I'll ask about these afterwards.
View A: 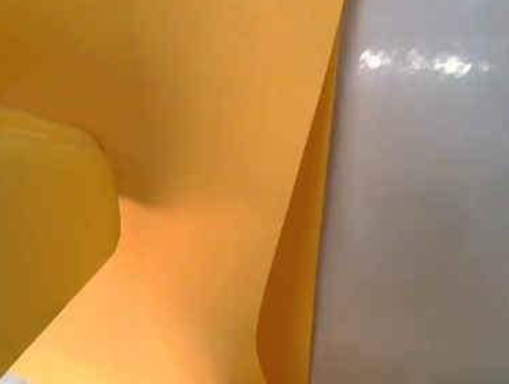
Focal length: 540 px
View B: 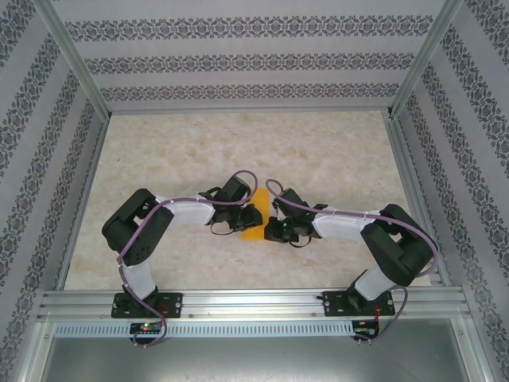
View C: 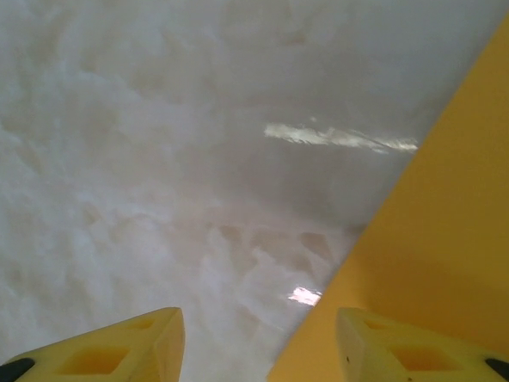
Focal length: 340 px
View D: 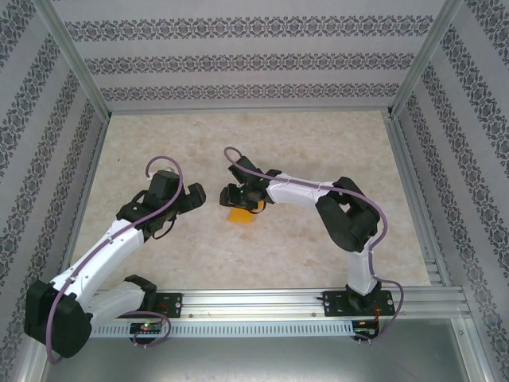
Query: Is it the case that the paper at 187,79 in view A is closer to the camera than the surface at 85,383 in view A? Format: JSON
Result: {"value": true}
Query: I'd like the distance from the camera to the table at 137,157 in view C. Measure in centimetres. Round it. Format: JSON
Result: {"value_cm": 16}
